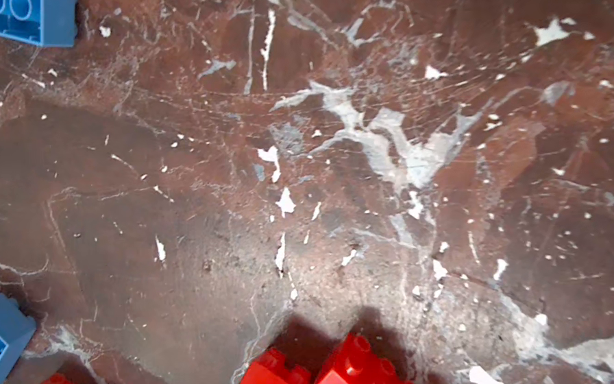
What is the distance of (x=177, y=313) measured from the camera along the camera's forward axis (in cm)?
28.1

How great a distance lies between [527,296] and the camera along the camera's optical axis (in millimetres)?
208

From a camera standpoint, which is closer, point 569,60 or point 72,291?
point 569,60

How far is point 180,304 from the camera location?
27.9cm

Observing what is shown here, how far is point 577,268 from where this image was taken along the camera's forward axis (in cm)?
19.7

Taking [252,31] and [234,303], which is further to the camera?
[234,303]

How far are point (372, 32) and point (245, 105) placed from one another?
7.2 centimetres

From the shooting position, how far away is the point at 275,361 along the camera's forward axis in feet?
0.791

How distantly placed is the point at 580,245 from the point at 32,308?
12.76 inches

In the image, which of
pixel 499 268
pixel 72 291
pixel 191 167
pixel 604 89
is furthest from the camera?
pixel 72 291

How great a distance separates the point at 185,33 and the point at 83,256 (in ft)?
0.473

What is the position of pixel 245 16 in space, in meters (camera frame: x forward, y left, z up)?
(0.224, 0.028, 0.079)

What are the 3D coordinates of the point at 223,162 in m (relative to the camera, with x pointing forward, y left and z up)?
(0.247, 0.042, 0.015)

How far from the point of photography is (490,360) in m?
0.222

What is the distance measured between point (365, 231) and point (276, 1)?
0.111m

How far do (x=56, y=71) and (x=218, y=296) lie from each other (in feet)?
0.482

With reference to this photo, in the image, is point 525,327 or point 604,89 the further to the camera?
point 525,327

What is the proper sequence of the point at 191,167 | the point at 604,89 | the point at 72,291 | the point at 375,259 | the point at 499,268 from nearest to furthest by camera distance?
the point at 604,89, the point at 499,268, the point at 375,259, the point at 191,167, the point at 72,291

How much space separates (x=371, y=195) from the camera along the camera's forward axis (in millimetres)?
223

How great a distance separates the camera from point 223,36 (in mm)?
230

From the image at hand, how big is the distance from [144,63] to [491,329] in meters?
0.215

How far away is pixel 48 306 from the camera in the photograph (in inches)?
12.45

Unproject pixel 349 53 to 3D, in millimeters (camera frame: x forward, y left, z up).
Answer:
(210, -20, 60)
